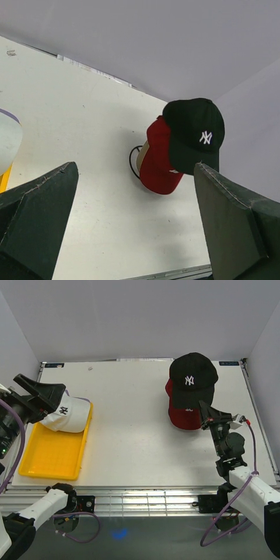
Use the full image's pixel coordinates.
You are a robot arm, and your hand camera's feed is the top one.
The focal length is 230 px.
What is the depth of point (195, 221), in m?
0.872
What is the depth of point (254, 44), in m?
0.857
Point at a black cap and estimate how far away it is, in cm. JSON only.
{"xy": [194, 131], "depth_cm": 60.5}
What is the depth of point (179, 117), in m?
0.632
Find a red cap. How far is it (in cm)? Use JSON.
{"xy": [159, 166], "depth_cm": 69.5}
